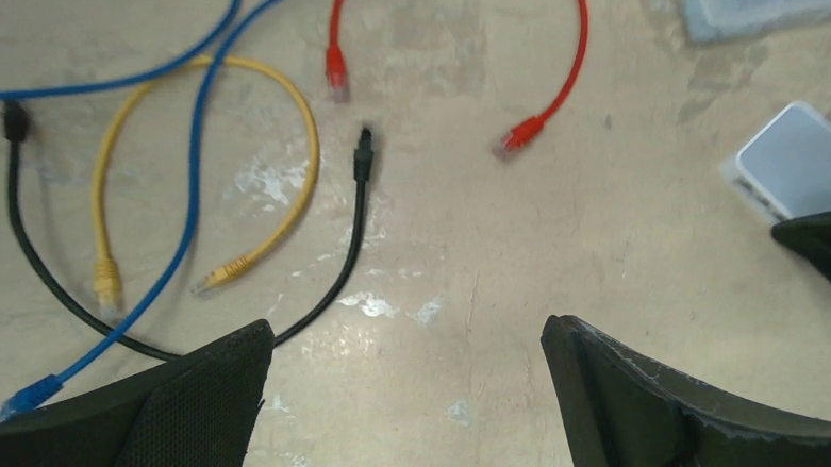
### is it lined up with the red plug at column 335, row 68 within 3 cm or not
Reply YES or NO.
NO.

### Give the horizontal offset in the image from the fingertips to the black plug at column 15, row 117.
29.9 cm left.

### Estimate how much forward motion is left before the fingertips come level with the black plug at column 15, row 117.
About 20.9 cm.

